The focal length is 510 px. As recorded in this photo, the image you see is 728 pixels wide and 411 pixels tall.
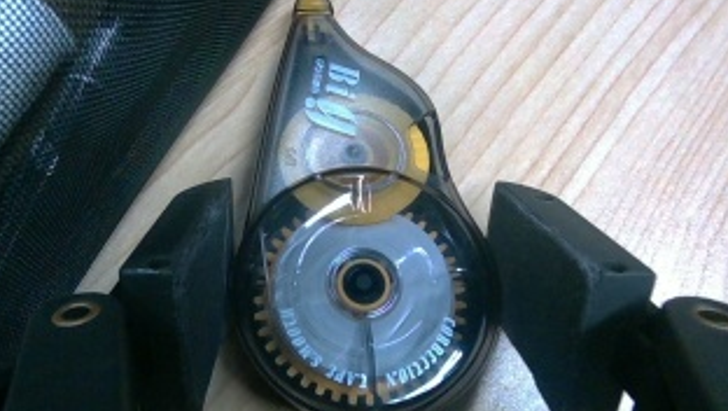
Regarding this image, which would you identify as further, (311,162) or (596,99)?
(596,99)

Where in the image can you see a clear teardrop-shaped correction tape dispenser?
[346, 136]

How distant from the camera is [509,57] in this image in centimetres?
13.6

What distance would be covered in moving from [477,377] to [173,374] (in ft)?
0.175

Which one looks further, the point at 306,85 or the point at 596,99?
the point at 596,99

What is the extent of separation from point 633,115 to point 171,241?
0.376ft

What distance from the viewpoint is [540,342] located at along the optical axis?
82 mm

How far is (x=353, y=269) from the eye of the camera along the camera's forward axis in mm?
85

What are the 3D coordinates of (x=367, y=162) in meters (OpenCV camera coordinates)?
(0.000, -0.008, 0.094)

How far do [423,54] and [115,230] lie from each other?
87mm

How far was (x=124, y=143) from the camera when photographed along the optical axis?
0.328 feet

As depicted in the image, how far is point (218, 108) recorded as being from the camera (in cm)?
12.2

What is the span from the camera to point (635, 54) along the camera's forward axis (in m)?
0.139

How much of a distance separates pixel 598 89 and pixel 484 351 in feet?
0.269

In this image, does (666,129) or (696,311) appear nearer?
(696,311)

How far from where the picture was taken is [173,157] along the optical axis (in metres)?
0.116

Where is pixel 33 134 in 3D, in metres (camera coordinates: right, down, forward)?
(-0.054, -0.012, 0.077)

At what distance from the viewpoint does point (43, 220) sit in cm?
8.7
